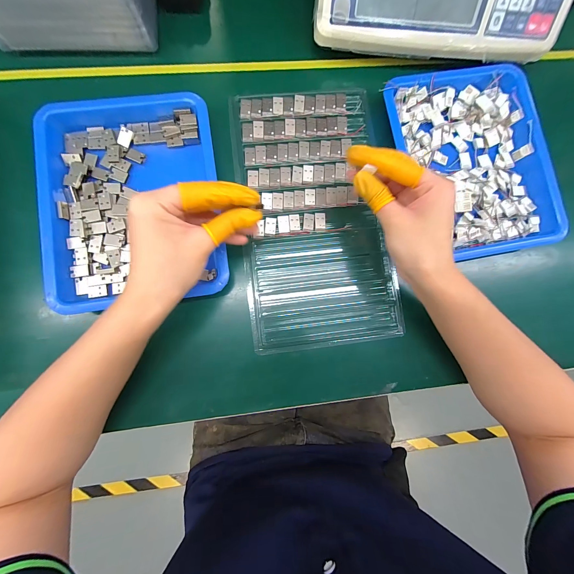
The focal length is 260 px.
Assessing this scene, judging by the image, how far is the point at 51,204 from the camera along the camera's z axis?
0.255 metres

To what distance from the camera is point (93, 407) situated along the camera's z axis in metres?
0.222

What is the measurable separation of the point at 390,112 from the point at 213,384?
35.6 centimetres

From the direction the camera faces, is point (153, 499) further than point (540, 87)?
Yes

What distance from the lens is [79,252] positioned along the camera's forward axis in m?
0.263

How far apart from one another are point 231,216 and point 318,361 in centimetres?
17.8

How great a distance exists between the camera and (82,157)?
273 millimetres

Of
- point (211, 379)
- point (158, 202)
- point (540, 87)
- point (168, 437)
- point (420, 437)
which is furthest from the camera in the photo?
point (168, 437)

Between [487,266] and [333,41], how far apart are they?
0.312 m

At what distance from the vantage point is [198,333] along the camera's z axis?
0.275m

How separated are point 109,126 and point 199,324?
0.233m

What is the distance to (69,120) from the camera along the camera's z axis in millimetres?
277

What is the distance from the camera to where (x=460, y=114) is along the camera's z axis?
0.306 meters

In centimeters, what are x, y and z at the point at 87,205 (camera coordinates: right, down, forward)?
(-20.7, -8.5, 26.9)

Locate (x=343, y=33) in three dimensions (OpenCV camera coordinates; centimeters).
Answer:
(6.2, -28.0, 28.5)

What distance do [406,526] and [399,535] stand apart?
1.8cm

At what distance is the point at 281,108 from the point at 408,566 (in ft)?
1.454

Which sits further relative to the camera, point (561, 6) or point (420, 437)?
point (420, 437)

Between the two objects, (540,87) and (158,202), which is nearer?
(158,202)

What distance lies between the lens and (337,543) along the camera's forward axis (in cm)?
22.5

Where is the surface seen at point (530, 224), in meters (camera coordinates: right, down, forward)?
(0.282, -0.072, 0.299)

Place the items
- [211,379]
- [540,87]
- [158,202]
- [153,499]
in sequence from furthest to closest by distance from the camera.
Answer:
[153,499] > [540,87] > [211,379] > [158,202]

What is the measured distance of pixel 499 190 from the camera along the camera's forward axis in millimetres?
296
